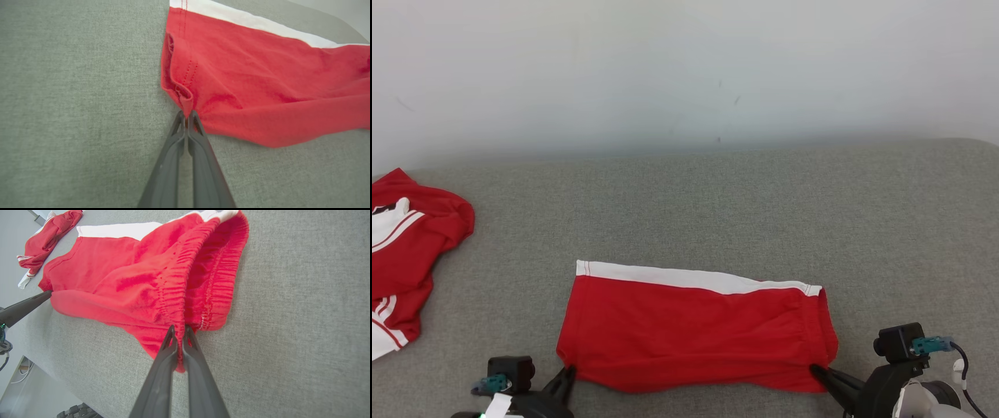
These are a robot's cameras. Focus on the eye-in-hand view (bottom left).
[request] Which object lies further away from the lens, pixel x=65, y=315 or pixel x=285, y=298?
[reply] pixel x=65, y=315
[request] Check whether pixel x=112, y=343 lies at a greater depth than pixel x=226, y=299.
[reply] yes
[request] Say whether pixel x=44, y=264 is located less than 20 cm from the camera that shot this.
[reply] no
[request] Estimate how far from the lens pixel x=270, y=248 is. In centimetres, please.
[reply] 12.1 cm
